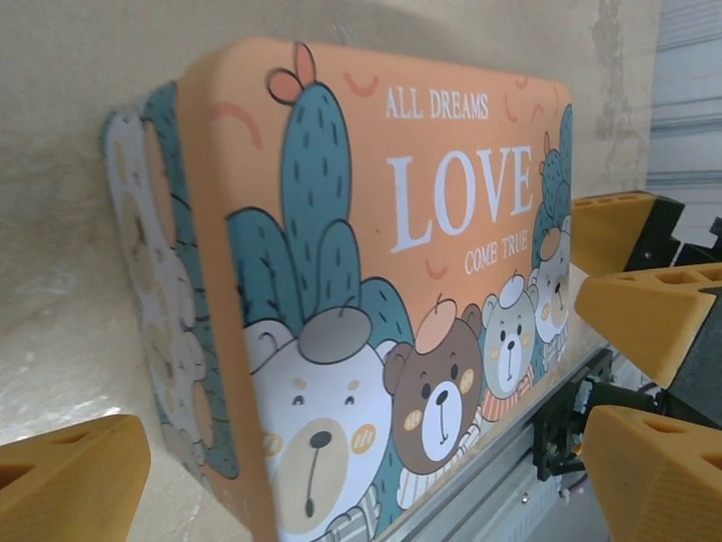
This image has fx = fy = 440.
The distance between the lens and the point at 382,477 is 4.8 inches.
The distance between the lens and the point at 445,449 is 5.7 inches.
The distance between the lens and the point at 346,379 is 4.2 inches.
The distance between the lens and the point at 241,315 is 3.4 inches.
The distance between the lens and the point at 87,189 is 5.0 inches.
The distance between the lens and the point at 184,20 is 5.6 inches.
